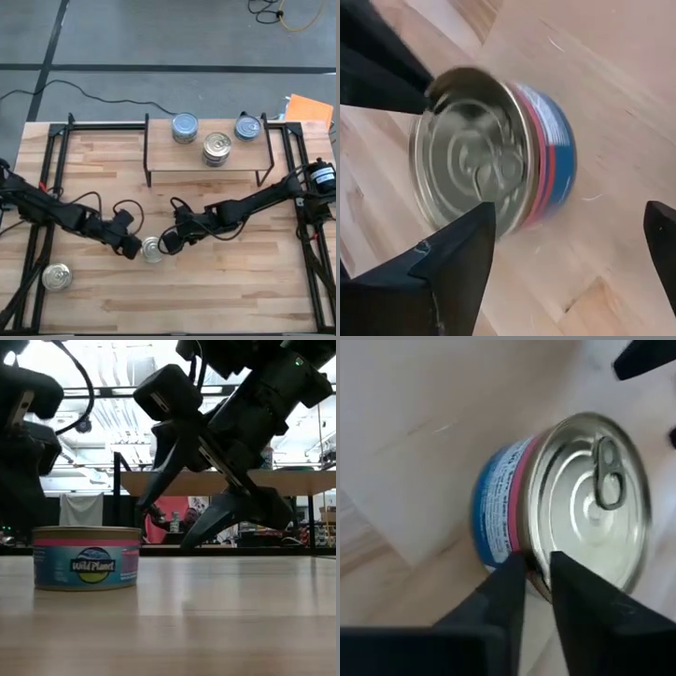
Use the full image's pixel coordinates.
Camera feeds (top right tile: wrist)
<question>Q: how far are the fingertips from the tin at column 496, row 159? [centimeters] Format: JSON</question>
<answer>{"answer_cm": 4.7}</answer>
